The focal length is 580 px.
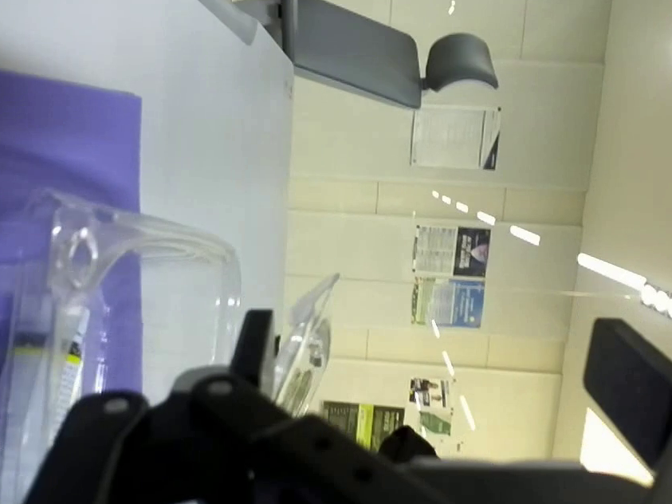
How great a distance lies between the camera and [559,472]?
3.78 inches

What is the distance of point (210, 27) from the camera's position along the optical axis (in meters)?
0.46

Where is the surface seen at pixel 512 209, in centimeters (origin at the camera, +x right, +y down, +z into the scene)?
(142.7, -34.4, 478.7)

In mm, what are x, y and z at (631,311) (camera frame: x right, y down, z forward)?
(2007, 406, 4007)

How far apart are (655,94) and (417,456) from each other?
12.495 feet

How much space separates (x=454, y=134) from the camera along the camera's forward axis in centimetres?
477.5

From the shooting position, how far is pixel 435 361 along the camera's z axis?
4812mm

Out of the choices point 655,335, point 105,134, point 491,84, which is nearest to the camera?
point 105,134

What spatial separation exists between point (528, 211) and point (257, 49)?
4.45 metres

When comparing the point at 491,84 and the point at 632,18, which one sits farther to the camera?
the point at 632,18

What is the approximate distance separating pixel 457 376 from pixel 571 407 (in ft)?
2.99

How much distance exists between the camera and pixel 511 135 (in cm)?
475.9

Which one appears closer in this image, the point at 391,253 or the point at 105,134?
the point at 105,134

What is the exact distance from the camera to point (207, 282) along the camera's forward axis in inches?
19.12

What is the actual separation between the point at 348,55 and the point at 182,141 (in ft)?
3.85

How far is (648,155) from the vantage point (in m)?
3.90

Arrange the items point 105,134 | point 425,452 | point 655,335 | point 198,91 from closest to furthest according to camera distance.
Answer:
point 105,134, point 198,91, point 425,452, point 655,335

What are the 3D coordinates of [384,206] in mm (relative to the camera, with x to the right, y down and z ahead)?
(393, -364, 4769)

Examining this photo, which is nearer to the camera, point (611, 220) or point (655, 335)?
point (655, 335)

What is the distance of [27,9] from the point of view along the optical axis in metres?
0.21

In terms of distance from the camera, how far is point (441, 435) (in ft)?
16.01

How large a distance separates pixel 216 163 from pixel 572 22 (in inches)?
190.12

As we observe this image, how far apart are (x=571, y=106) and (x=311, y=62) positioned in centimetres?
389.7
